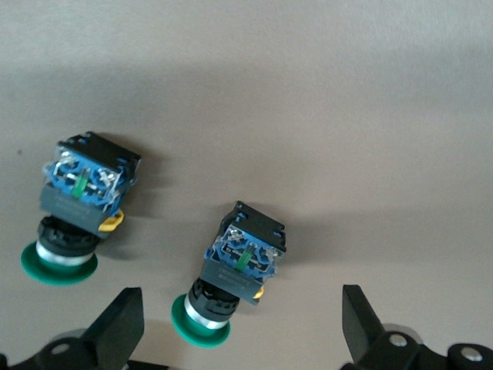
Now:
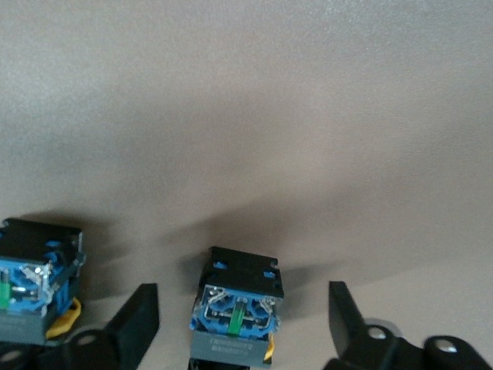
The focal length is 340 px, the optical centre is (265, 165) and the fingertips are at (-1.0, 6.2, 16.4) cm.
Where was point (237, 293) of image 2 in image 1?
[251, 238]
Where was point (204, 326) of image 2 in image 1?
[219, 257]
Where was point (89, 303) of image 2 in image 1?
[128, 217]
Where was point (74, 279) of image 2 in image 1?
[124, 194]
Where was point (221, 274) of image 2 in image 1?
[242, 221]
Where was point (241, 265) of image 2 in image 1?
[258, 220]
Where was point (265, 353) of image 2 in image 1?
[255, 294]
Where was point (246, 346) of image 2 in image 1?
[245, 282]
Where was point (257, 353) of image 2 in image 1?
[251, 290]
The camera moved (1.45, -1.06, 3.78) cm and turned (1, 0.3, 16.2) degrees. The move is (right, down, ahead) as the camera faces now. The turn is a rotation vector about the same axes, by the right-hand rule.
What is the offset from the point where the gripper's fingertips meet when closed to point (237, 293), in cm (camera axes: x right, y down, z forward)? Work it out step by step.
Match in image 1: (251, 238)
Lens distortion: small
Without the rotation = (251, 238) rotated by (-1, -0.3, -16.2) degrees = (271, 245)
Disparity in y = 245 - 293 = -48 px
Pixels from centre = 245 - 165 = 80 px
Depth = (focal length × move down - pixels from centre × move ahead) / disparity = (340 × (-1.06) - 80 × 3.78) / (-48) = (-360.4 - 302.4) / (-48) = -662.8 / (-48) = 13.8 cm
Right of the camera = (x - centre x) × depth / focal length = (237 - 265) × 13.8 / 340 = -1.1 cm
Down from the camera = (y - centre y) × depth / focal length = (293 - 165) × 13.8 / 340 = 5.2 cm
From the fingertips = (right, down, depth) - fingertips = (-1.1, 5.2, 13.8) - (-1.0, 6.2, 16.4) = (-0.1, -1.0, -2.6) cm
Would closing now pinch that exact spot? maybe
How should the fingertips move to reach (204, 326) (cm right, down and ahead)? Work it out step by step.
Match in image 1: (219, 257)
Lens distortion: small
Without the rotation = (219, 257) rotated by (-1, -0.3, -16.2) degrees = (245, 273)
Disparity in y = 273 - 326 = -53 px
Pixels from centre = 273 - 165 = 108 px
Depth = (focal length × move down - pixels from centre × move ahead) / disparity = (340 × (-1.06) - 108 × 3.78) / (-53) = (-360.4 - 408.24) / (-53) = -768.64 / (-53) = 14.5 cm
Right of the camera = (x - centre x) × depth / focal length = (204 - 265) × 14.5 / 340 = -2.6 cm
Down from the camera = (y - centre y) × depth / focal length = (326 - 165) × 14.5 / 340 = 6.9 cm
From the fingertips = (right, down, depth) - fingertips = (-2.6, 6.9, 14.5) - (-1.0, 6.2, 16.4) = (-1.6, 0.7, -1.9) cm
Would closing now pinch that exact spot? yes
